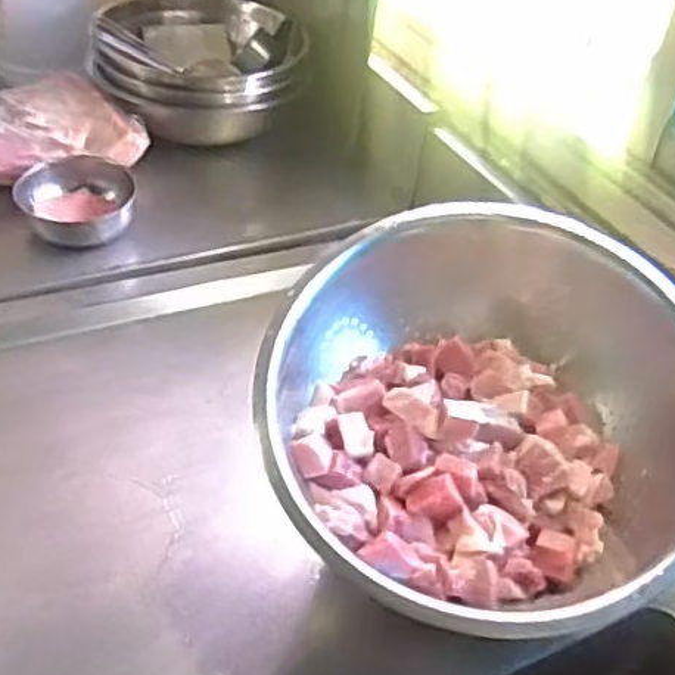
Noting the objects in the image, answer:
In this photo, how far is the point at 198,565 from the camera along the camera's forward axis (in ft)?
2.453

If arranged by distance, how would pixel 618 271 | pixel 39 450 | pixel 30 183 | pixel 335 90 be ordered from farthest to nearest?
pixel 335 90, pixel 30 183, pixel 39 450, pixel 618 271

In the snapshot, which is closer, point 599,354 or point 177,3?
point 599,354

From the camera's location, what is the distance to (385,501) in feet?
2.236

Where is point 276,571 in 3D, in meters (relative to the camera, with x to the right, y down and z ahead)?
(-0.055, 0.209, 0.745)

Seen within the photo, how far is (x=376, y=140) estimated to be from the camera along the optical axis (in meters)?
1.309

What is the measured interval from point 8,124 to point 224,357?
0.476 meters

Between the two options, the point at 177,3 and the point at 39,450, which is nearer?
the point at 39,450

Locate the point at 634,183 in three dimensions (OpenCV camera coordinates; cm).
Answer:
(31.8, -16.5, 89.5)

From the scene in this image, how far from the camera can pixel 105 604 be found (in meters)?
0.719

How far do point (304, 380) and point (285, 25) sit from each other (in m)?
0.810

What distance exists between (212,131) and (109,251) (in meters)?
0.314

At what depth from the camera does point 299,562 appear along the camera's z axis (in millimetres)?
753

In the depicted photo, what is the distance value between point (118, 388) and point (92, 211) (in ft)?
0.914

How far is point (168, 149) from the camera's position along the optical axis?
1.291 m

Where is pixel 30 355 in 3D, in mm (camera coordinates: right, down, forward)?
(-357, 21, 970)

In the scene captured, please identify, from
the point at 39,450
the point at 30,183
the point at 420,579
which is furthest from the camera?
the point at 30,183

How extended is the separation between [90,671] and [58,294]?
50.8 centimetres

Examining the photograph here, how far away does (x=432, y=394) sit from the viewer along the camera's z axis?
73.8 cm

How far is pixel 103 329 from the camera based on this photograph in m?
1.028

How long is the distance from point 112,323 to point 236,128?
0.420 meters

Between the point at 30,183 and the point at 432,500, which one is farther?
the point at 30,183

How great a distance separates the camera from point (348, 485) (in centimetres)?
67.6
